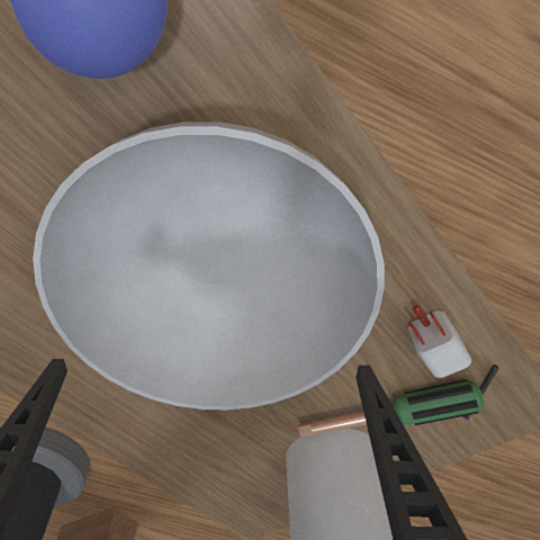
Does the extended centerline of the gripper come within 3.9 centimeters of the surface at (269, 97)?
no
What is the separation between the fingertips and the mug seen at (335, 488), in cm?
roughly 22.3 centimeters
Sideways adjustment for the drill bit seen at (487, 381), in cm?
right 17.7 centimeters
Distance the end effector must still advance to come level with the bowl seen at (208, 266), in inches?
roughly 4.8 inches
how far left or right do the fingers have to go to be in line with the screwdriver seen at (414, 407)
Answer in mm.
right 127 millimeters
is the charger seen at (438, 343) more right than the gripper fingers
yes
